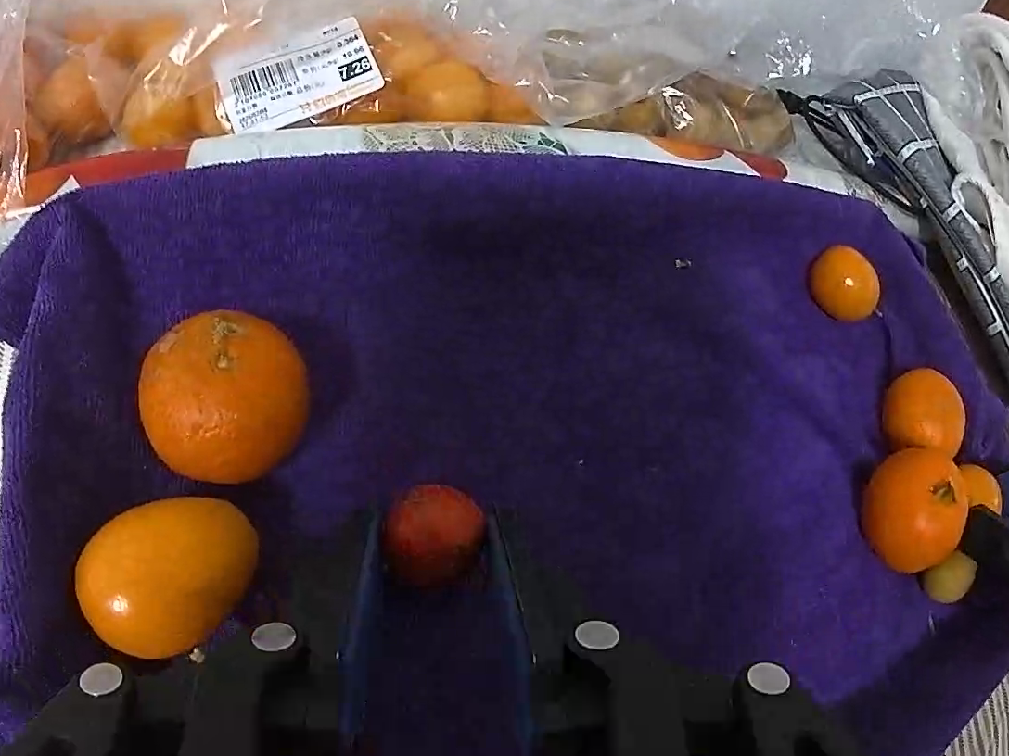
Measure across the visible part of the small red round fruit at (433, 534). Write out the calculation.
Real size: about 2.2 cm
Edges: (424, 586), (442, 486)
Size in the image = sqrt((442 - 424)^2 + (586 - 486)^2) = 102 px
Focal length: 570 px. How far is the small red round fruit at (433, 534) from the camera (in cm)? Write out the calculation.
Depth = focal length * real size / size in the image = 570 * 2.2 / 102 = 12.3 cm
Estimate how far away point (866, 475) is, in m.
0.161
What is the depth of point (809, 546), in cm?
14.6
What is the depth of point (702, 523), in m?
0.146
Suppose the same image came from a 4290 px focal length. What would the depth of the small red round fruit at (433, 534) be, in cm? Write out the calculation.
Depth = focal length * real size / size in the image = 4290 * 2.2 / 102 = 92.5 cm
